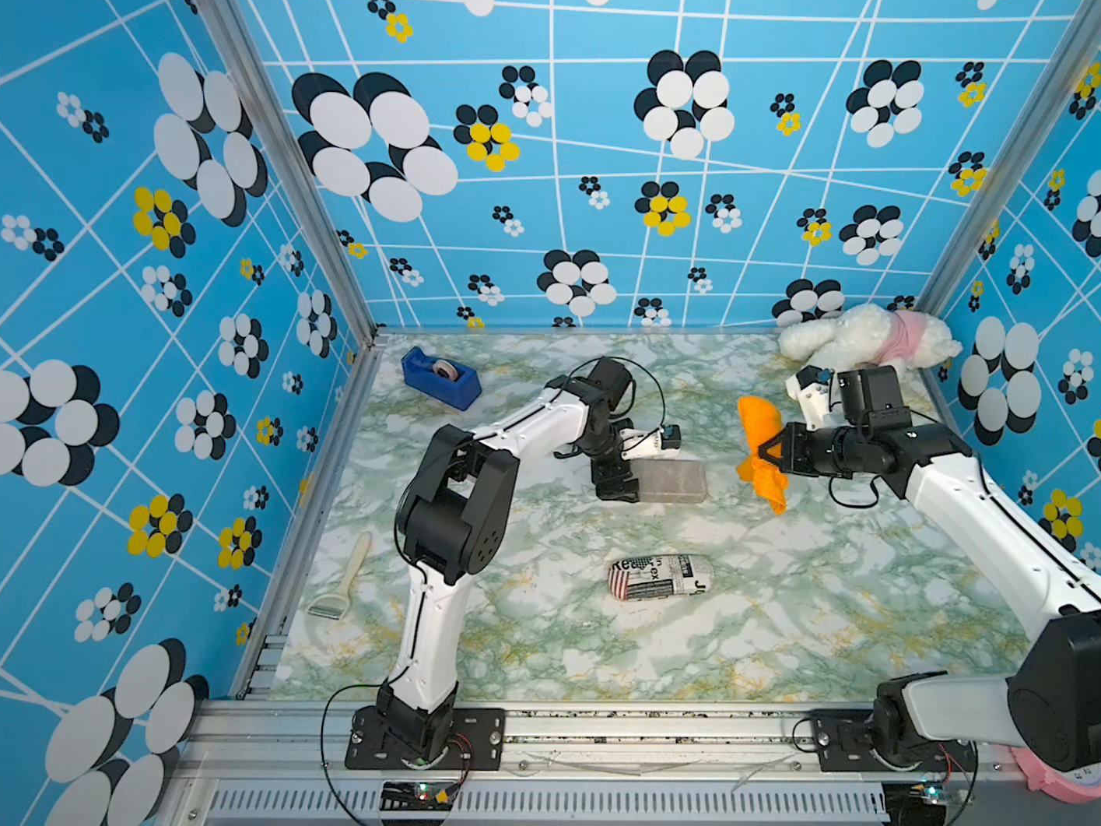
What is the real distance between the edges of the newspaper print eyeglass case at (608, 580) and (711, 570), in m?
0.155
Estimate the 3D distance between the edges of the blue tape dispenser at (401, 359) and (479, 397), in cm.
16.6
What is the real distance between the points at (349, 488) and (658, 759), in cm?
64.8
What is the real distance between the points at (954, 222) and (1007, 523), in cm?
76.0
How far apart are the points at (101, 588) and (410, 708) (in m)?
0.365
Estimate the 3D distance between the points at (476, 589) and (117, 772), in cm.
44.1
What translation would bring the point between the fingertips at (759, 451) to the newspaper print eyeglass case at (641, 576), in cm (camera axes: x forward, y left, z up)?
2.1, 17.2, -19.1
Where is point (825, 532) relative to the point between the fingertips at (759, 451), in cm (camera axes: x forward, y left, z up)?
10.3, -13.5, -14.7
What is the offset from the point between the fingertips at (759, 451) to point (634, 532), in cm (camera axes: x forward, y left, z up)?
10.2, 17.8, -14.7
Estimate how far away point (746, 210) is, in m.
1.058
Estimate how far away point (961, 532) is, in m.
0.527
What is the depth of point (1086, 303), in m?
0.829
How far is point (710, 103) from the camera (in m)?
0.907
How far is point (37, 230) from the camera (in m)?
0.553
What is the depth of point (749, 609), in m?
0.863
